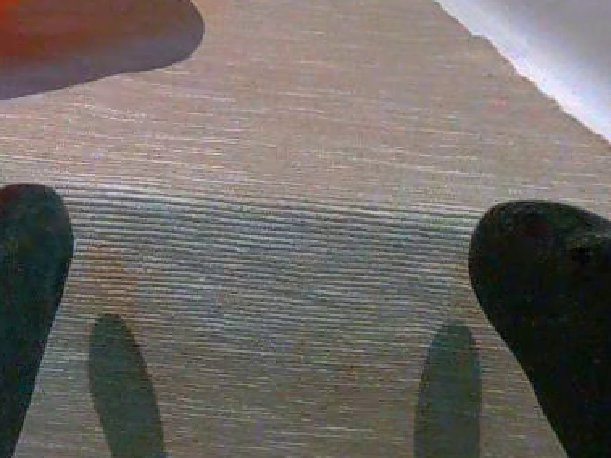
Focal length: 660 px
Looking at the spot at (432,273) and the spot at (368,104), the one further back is the spot at (368,104).
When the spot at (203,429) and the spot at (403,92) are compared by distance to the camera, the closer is the spot at (203,429).
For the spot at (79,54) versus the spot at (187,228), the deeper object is the spot at (79,54).
